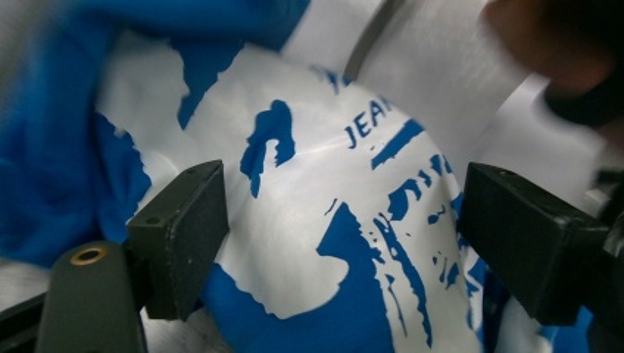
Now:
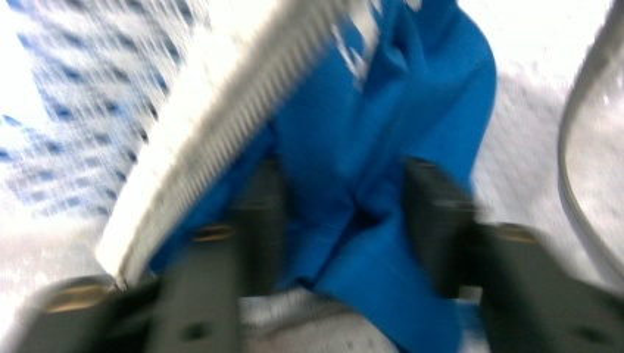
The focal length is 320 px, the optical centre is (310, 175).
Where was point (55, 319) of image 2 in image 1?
on the gripper
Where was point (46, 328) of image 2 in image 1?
on the gripper
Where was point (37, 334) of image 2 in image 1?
on the gripper
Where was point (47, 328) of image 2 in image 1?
on the gripper
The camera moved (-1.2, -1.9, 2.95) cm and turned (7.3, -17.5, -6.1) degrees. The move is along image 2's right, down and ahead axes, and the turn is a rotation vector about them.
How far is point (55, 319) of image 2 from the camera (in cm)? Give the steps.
Same point in image 1: it moves with the camera, so can't triangulate
Depth ≈ 5.3 cm
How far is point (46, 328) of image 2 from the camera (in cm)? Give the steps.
Same point in image 1: it moves with the camera, so can't triangulate
Depth ≈ 5.2 cm
